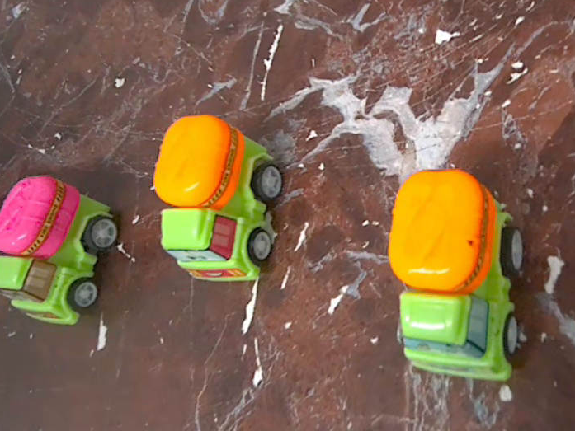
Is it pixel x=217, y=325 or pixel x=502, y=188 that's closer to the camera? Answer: pixel x=502, y=188
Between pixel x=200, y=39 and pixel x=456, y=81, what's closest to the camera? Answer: pixel x=456, y=81
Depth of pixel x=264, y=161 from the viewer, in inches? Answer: 8.6in
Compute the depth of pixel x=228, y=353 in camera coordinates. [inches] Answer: 8.5in
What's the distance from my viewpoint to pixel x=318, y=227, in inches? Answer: 8.1in
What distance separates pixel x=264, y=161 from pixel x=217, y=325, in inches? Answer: 2.3in
